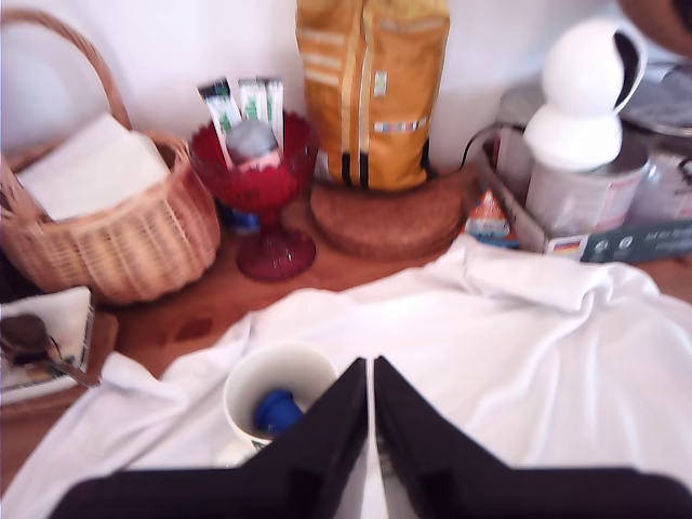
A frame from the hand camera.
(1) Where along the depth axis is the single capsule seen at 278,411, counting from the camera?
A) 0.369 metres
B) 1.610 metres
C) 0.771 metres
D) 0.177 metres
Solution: A) 0.369 metres
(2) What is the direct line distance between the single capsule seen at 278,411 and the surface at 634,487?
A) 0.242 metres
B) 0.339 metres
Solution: B) 0.339 metres
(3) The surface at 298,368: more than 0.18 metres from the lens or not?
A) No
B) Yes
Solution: B) Yes
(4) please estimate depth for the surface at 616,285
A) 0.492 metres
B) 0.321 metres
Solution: A) 0.492 metres
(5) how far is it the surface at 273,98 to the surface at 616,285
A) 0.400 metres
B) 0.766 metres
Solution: A) 0.400 metres
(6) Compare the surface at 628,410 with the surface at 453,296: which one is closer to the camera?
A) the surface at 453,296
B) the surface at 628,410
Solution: B) the surface at 628,410
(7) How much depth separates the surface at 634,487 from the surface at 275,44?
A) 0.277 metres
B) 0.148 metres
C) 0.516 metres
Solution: C) 0.516 metres
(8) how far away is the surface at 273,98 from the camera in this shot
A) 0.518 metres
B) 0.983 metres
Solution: A) 0.518 metres
